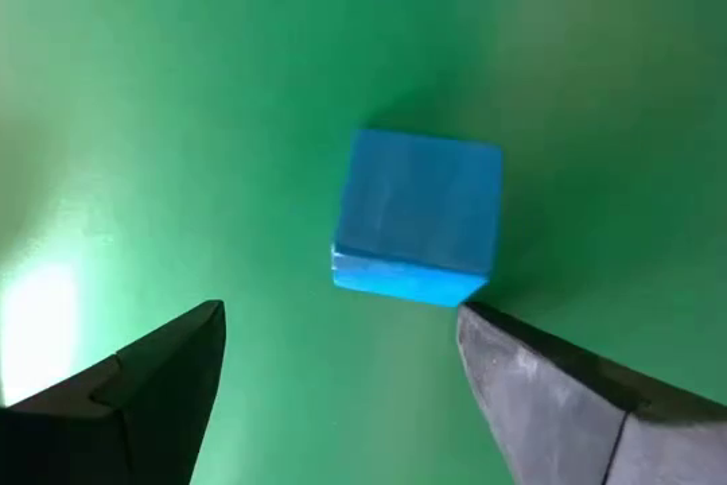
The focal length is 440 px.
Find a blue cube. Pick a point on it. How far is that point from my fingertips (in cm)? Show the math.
Where the fingertips would meet: at (350, 322), depth: about 11.0 cm
Blue cube: at (418, 214), depth: about 7.5 cm
Forward = object depth - fingertip depth = 7.5 - 11.0 = -3.5 cm
Right of the fingertips: about 0.8 cm
Down from the fingertips: about -2.4 cm
Distance = sqrt(forward^2 + right^2 + down^2) = sqrt((-3.5)^2 + 0.8^2 + (-2.4)^2) = 4.3 cm
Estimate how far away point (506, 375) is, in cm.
8.7
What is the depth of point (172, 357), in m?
0.073
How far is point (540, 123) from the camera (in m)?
0.075
